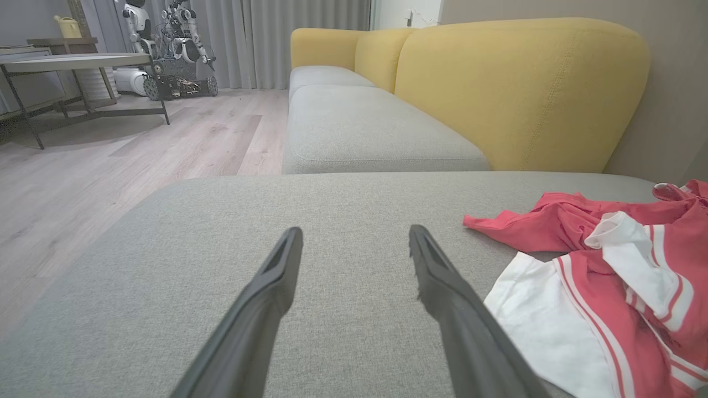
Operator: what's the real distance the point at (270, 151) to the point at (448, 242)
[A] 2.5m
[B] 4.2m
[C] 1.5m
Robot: [C] 1.5m
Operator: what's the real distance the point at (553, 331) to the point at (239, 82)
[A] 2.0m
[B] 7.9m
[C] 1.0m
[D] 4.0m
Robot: [D] 4.0m
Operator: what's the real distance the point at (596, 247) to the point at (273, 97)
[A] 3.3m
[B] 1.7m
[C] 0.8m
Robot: [A] 3.3m
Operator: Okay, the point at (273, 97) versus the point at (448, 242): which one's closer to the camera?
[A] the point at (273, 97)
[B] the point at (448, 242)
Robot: [B] the point at (448, 242)
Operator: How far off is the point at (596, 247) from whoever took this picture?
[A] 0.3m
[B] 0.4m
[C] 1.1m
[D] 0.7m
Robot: [A] 0.3m
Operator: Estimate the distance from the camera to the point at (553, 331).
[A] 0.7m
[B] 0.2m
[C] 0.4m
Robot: [B] 0.2m
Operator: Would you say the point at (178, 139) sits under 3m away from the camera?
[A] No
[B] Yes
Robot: [B] Yes
